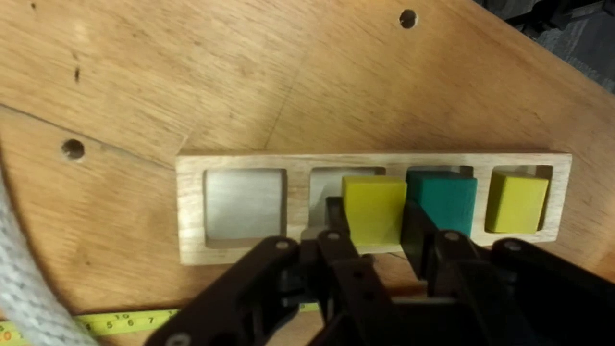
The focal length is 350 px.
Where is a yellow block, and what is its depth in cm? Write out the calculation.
Pixel: (374, 212)
Edge pixels: (374, 176), (375, 244)
Size in the image = sqrt((375 - 374)^2 + (244 - 176)^2) = 68 px
Real size: about 3.2 cm
Distance = focal length * real size / size in the image = 350 * 3.2 / 68 = 16.5 cm
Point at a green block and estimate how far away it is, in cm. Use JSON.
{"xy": [450, 200], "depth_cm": 17.2}
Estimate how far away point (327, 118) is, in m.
0.18
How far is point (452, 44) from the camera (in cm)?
18.3
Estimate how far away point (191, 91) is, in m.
0.16
